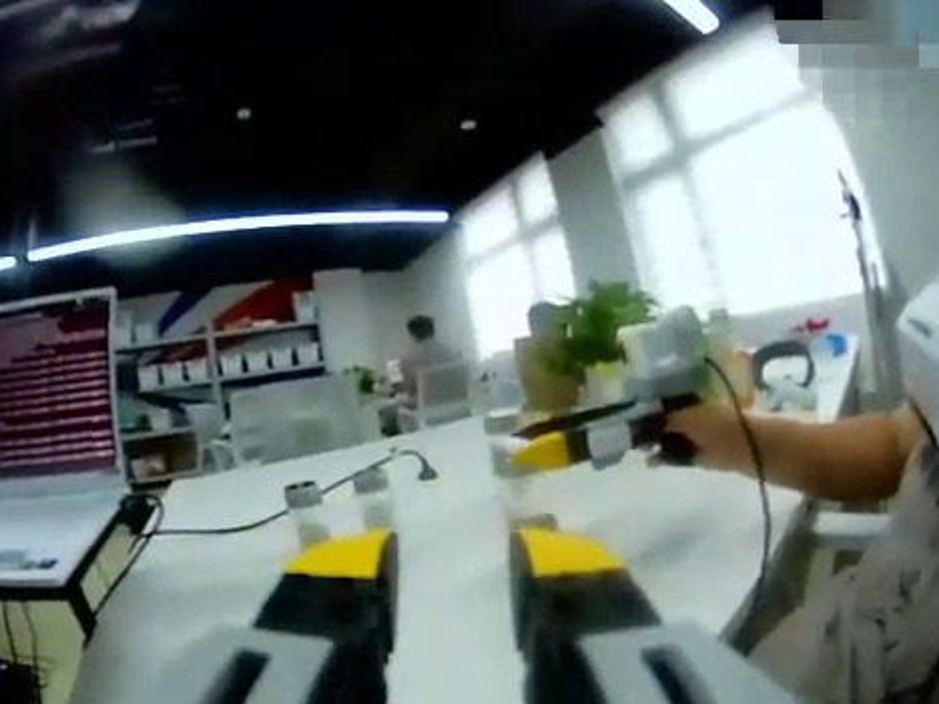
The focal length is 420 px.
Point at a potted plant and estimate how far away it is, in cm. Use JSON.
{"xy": [586, 354], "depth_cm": 115.9}
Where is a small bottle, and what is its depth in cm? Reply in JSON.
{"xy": [305, 502], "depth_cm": 44.6}
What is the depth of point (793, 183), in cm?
169.4
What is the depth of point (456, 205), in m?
4.657
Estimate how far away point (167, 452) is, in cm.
405.5
